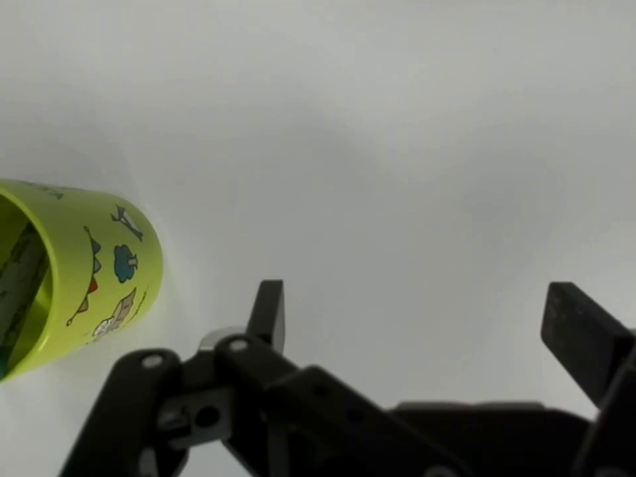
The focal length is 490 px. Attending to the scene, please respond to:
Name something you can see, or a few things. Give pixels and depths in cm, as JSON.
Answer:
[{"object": "lime-green cup", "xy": [105, 264], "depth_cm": 22.1}, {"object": "marker", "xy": [4, 305], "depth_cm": 20.3}]

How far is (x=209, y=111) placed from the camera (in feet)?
0.906

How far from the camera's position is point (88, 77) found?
0.283 m

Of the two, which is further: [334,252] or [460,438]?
[334,252]

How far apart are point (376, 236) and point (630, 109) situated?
0.147m

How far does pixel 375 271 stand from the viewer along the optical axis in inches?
10.63

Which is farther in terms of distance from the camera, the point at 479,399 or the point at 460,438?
the point at 479,399

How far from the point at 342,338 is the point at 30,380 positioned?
0.192 meters

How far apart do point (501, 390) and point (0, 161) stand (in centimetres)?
31.8

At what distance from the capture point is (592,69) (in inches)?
9.91

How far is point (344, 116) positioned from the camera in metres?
0.268

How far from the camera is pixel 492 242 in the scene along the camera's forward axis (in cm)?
26.2

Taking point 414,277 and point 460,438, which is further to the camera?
point 414,277

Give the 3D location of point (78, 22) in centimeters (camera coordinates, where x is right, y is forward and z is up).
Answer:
(-13.7, 28.2, 12.4)

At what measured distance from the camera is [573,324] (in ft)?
0.461

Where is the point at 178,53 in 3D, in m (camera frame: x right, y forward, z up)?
(-0.079, 0.276, 0.104)

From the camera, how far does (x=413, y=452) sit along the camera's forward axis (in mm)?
74

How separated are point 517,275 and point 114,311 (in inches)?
8.22
